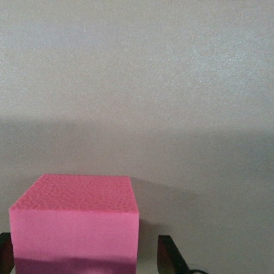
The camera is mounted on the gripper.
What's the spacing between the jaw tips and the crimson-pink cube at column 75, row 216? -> about 6.4 cm
